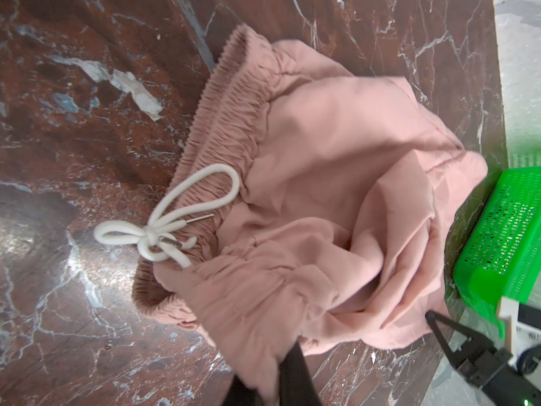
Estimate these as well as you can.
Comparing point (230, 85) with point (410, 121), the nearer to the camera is point (230, 85).
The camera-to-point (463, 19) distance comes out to 32 centimetres.
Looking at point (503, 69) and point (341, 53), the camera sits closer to point (341, 53).
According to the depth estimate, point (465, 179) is 24 centimetres from the camera.
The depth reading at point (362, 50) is 24 centimetres.
